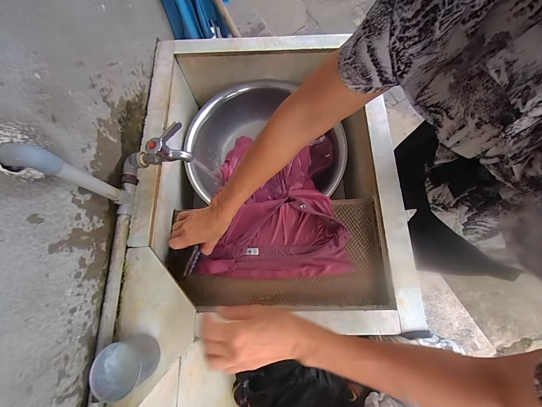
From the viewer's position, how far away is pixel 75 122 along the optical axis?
0.333 meters

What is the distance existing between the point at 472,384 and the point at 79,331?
0.486 metres

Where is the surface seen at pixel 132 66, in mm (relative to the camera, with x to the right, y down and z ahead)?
(-279, -275, 468)

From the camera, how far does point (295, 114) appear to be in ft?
1.024

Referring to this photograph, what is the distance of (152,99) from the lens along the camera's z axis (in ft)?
1.726

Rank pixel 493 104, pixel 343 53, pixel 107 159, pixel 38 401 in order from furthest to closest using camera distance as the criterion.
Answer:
1. pixel 107 159
2. pixel 38 401
3. pixel 343 53
4. pixel 493 104

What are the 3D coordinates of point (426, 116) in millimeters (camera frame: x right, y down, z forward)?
(180, -101, 269)

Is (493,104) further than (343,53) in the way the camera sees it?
No

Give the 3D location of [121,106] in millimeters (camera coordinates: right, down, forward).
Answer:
(-277, -181, 433)

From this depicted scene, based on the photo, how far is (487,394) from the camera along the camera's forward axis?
226mm

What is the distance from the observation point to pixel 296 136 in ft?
1.091

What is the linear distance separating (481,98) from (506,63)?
0.144 feet

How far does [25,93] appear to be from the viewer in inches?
10.48

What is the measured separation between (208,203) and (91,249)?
248 millimetres

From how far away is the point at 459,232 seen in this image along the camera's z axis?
0.365m

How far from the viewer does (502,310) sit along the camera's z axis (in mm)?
1033

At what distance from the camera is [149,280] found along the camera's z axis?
41.8cm

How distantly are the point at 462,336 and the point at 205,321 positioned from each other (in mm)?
1243

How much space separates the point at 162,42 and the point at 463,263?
83.2 cm

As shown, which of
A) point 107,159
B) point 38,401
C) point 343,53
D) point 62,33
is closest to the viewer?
point 343,53

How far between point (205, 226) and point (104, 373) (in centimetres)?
25.7

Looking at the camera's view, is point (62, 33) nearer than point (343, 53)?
No

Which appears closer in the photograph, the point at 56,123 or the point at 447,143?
the point at 447,143
